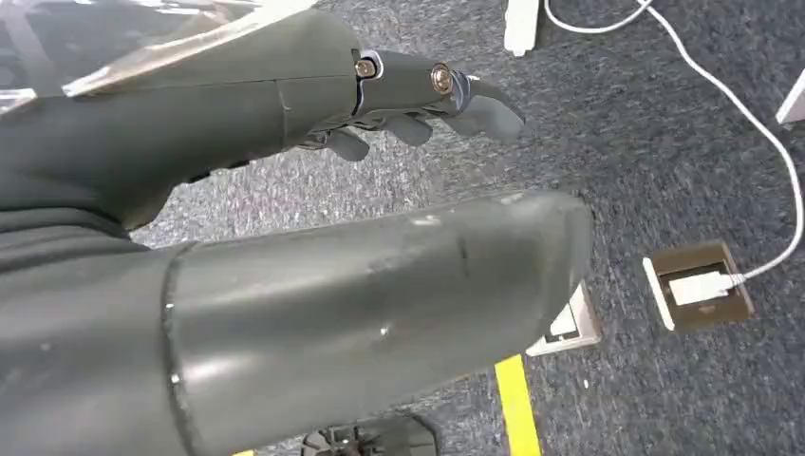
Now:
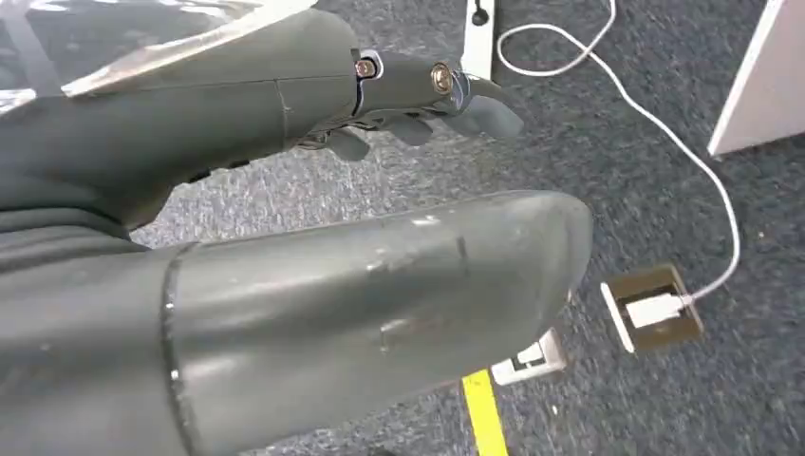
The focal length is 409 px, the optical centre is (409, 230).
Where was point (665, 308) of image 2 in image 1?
[713, 286]
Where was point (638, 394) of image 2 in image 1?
[676, 374]
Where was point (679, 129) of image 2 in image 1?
[744, 93]
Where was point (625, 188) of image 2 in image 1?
[677, 157]
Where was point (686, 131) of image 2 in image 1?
[753, 96]
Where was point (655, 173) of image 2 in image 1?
[712, 141]
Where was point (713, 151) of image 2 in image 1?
[782, 119]
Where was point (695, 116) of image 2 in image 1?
[764, 79]
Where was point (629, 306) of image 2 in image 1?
[673, 283]
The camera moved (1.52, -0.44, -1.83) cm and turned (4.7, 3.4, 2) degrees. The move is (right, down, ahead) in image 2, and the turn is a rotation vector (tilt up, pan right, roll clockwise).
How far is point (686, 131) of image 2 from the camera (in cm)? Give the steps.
In image 1: (753, 96)
Lens distortion: small
With the camera's turn undone = (753, 96) rotated by (-4.7, -3.4, -2) degrees = (702, 127)
Disparity in x = 702 − 686 = 16 px
Pixels from centre = 702 − 409 = 293 px
Depth = (focal length × move right − pixels from centre × move ahead) / disparity = (409 × 1.52 − 293 × (-1.83)) / 16 = (621.68 − (-536.19)) / 16 = 1157.87 / 16 = 72.4 cm
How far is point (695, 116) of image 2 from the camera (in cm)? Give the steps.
In image 1: (764, 79)
Lens distortion: small
With the camera's turn undone = (764, 79) rotated by (-4.7, -3.4, -2) degrees = (711, 111)
Disparity in x = 711 − 695 = 16 px
Pixels from centre = 711 − 409 = 302 px
Depth = (focal length × move right − pixels from centre × move ahead) / disparity = (409 × 1.52 − 302 × (-1.83)) / 16 = (621.68 − (-552.66)) / 16 = 1174.34 / 16 = 73.4 cm
